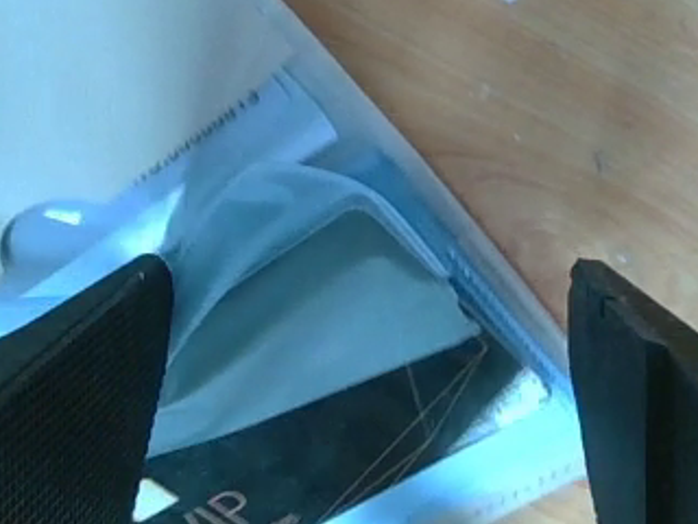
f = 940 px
Input: what is distance of the spot at column 633, row 354 to the camera
Output: roughly 10.5 cm
Input: When you look at this photo, can you tell me which of the two, the spot at column 675, row 485 or the spot at column 559, row 426, is positioned farther away from the camera that took it?
Output: the spot at column 559, row 426
Input: The spot at column 448, row 354: less than 10 cm from camera? True or false?
Output: false
